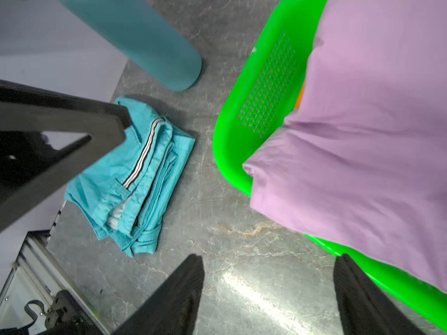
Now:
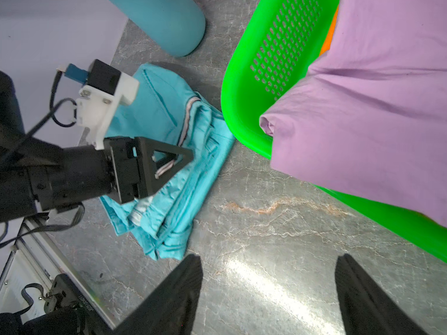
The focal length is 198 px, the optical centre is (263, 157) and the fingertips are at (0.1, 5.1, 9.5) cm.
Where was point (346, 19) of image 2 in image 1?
[311, 86]
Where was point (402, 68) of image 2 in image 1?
[354, 126]
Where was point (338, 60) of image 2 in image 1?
[307, 116]
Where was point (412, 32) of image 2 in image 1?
[360, 98]
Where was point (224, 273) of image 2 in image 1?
[215, 288]
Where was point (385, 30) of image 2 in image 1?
[340, 96]
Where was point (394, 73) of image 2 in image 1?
[347, 130]
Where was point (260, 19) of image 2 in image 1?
[245, 79]
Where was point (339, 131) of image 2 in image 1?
[300, 184]
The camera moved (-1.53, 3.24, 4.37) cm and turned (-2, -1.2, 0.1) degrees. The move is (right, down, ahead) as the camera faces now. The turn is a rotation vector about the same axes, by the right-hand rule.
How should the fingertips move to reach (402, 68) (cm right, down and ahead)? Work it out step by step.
Match in image 1: (354, 126)
Lens distortion: small
Without the rotation = (354, 126) rotated by (2, 1.2, -0.1) degrees = (360, 118)
Disparity in y = 118 - 68 = 50 px
Pixels from centre = 118 - 157 = -39 px
Depth = (focal length · move down - pixels from centre · move ahead) / disparity = (198 · 3.24 - (-39) · 4.37) / 50 = (641.52 - (-170.43)) / 50 = 811.95 / 50 = 16.2 cm
Right of the camera ≈ 11.4 cm
Down from the camera ≈ -6.8 cm
From the fingertips = (right, down, depth) - fingertips = (11.4, -6.8, 16.2) - (0.1, 5.1, 9.5) = (11.3, -11.9, 6.7) cm
Would closing now pinch that exact spot? no
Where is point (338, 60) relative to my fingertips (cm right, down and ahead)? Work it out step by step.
Match in image 1: (307, 116)
Lens distortion: small
Without the rotation = (307, 116) rotated by (2, 1.2, -0.1) degrees = (312, 108)
Disparity in y = 108 - 60 = 48 px
Pixels from centre = 108 - 157 = -49 px
Depth = (focal length · move down - pixels from centre · move ahead) / disparity = (198 · 3.24 - (-49) · 4.37) / 48 = (641.52 - (-214.13)) / 48 = 855.65 / 48 = 17.8 cm
Right of the camera ≈ 6.7 cm
Down from the camera ≈ -8.1 cm
From the fingertips = (right, down, depth) - fingertips = (6.7, -8.1, 17.8) - (0.1, 5.1, 9.5) = (6.6, -13.2, 8.3) cm
Would closing now pinch that exact spot? no
